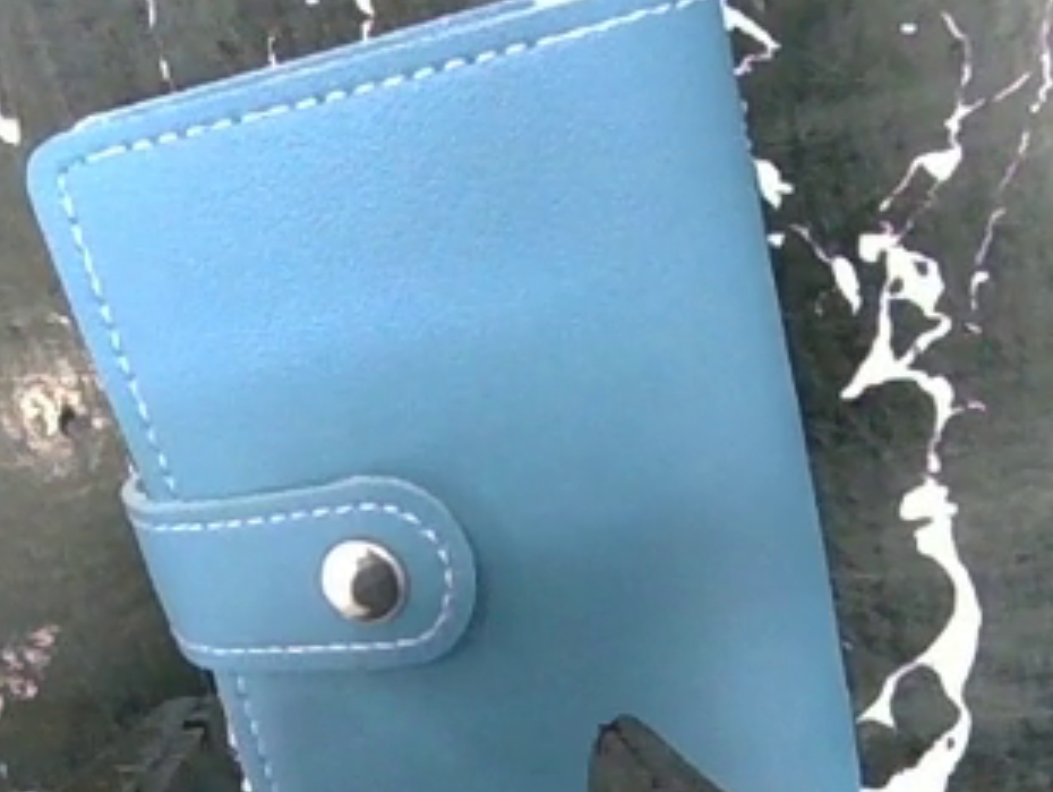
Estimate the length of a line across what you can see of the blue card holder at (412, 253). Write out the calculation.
True size ~ 7.4 cm
Opposite edges: (151, 569), (793, 393)
Size in the image = sqrt((793 - 151)**2 + (569 - 393)**2) = 666 px
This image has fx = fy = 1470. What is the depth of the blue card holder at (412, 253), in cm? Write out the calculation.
Distance = focal length * true size / size in the image = 1470 * 7.4 / 666 = 16.3 cm
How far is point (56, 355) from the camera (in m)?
0.19
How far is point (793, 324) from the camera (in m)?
0.17
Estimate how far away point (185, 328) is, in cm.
15.6
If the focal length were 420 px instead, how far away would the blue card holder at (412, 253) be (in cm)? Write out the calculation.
Distance = focal length * true size / size in the image = 420 * 7.4 / 666 = 4.7 cm
